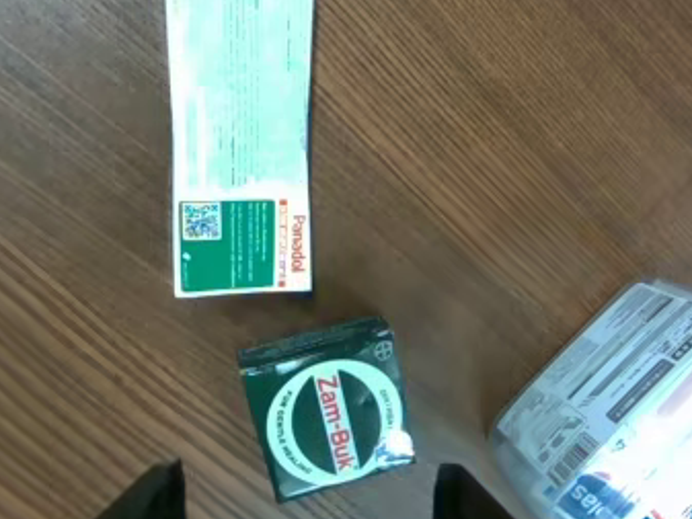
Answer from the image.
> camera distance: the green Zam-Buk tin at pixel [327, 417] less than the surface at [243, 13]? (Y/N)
N.
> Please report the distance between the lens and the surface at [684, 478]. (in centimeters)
28.4 cm.
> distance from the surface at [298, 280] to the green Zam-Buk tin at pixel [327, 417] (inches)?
2.3 in.
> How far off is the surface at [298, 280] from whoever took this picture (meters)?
0.250 m.
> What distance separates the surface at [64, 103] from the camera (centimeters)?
24.3 cm.
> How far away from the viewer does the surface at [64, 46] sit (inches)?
9.4 in.
